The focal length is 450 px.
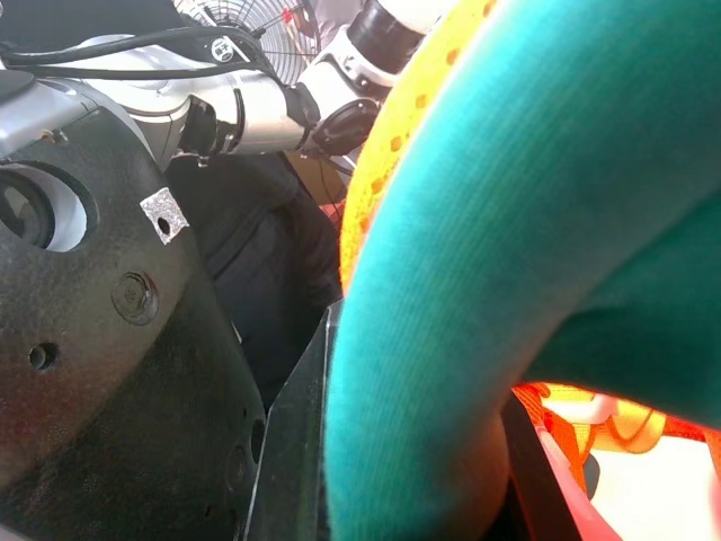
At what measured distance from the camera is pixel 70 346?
155 mm

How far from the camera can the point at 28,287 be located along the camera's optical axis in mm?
147

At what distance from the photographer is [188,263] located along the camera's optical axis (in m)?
0.226

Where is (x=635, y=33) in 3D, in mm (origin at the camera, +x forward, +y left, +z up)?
(44, -28, 24)

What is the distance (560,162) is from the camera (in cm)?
4.8

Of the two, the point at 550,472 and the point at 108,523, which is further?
the point at 108,523

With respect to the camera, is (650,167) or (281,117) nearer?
(650,167)

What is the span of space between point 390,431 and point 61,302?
0.148 metres

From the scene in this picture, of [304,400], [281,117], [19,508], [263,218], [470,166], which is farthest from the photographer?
[263,218]

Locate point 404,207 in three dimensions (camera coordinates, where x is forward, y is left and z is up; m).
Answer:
(0.052, -0.006, 0.007)

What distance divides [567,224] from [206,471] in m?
0.223

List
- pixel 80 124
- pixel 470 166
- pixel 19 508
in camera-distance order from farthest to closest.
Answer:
pixel 80 124 → pixel 19 508 → pixel 470 166

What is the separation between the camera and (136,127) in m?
0.229

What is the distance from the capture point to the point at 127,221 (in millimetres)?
192

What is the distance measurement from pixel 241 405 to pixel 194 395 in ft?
0.163

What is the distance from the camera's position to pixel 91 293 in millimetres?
167

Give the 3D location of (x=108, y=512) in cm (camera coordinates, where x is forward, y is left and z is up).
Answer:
(16.2, 9.0, -8.9)

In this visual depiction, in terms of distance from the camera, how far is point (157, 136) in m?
0.256

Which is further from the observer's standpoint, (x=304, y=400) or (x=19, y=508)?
(x=19, y=508)

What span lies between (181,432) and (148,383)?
0.034 metres

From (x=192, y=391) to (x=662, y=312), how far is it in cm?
20.5

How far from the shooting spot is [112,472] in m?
0.166

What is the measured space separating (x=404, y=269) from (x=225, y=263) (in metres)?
0.493
